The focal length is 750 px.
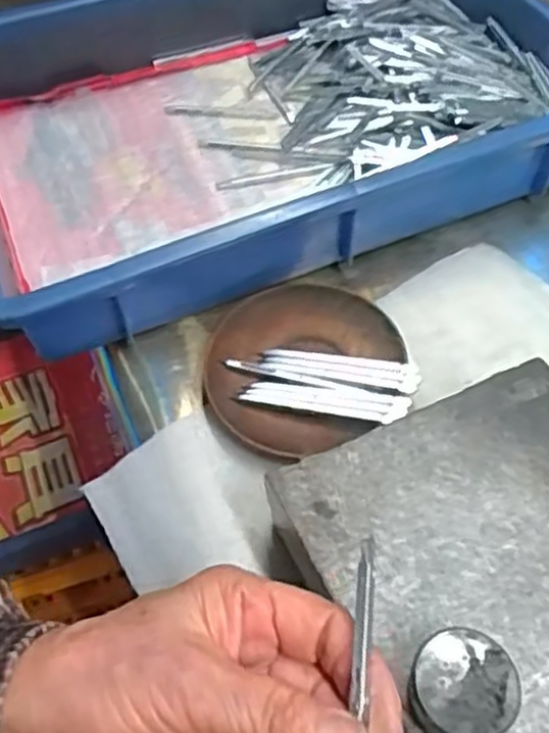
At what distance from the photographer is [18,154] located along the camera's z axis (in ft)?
1.791

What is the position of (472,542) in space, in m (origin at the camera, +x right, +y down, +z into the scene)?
(0.086, 0.075, 0.335)

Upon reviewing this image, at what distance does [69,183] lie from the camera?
0.530 meters

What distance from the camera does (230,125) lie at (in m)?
0.571

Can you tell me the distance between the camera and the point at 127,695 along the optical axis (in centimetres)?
23.1

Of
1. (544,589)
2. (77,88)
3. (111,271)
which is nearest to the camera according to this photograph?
(544,589)

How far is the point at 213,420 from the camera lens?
438mm

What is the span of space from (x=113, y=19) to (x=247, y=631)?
0.474 metres

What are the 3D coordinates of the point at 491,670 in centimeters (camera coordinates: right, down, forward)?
(7.9, 11.0, 28.7)

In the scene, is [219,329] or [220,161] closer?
[219,329]

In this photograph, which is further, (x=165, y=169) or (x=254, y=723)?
(x=165, y=169)

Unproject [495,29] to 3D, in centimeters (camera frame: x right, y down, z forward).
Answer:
(16.8, -25.7, 55.9)

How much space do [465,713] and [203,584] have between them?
0.104 metres

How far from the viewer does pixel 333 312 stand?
18.19 inches

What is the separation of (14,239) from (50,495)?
0.983 feet

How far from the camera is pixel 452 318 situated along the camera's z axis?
467 mm

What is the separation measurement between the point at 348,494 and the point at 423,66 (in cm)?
35.0

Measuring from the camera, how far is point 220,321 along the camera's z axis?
46.9 cm

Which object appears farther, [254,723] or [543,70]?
[543,70]

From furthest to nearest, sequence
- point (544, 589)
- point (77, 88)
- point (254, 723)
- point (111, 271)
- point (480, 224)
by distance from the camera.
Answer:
point (77, 88) → point (480, 224) → point (111, 271) → point (544, 589) → point (254, 723)

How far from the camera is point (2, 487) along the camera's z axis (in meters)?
0.724

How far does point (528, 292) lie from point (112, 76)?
36.4 centimetres

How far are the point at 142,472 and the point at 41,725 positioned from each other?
197 mm
